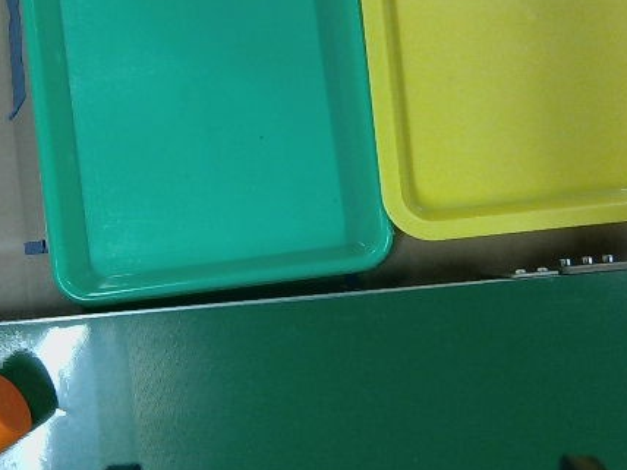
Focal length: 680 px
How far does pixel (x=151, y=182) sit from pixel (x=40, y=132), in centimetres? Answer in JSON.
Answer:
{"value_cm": 8.9}
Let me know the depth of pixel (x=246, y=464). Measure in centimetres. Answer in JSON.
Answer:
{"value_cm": 44.5}
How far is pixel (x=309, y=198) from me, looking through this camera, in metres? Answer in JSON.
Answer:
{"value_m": 0.520}
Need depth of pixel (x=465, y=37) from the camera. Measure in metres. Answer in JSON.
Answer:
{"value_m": 0.526}
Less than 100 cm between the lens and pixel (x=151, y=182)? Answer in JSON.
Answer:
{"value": true}
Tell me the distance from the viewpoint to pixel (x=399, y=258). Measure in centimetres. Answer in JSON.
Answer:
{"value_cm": 52.1}
